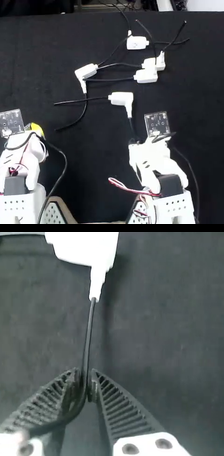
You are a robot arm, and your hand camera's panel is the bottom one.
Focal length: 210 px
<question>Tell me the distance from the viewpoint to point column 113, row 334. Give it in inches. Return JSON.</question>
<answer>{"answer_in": 6.1}</answer>
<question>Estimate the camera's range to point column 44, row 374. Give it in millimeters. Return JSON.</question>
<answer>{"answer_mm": 150}</answer>
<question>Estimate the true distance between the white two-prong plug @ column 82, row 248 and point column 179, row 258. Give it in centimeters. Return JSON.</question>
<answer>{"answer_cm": 7.5}</answer>
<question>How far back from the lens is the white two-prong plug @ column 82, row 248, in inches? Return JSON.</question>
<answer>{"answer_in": 5.9}</answer>
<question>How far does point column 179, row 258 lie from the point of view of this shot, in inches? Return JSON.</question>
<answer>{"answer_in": 6.6}</answer>
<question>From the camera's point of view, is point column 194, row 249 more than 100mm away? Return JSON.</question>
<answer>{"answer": true}</answer>
